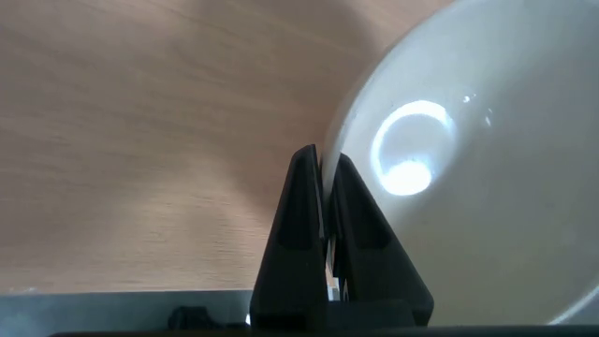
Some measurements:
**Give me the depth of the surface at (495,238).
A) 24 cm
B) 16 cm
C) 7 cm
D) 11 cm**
B

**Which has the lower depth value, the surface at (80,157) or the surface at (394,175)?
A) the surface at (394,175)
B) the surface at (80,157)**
B

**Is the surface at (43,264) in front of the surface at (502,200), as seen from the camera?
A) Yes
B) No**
A

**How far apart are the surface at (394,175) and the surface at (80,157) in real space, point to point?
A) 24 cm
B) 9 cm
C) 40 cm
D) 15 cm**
D

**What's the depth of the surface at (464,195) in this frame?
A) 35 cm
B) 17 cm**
B

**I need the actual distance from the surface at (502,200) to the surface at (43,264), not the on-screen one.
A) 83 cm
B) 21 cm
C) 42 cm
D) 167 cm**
B

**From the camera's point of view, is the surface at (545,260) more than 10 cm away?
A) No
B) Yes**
B

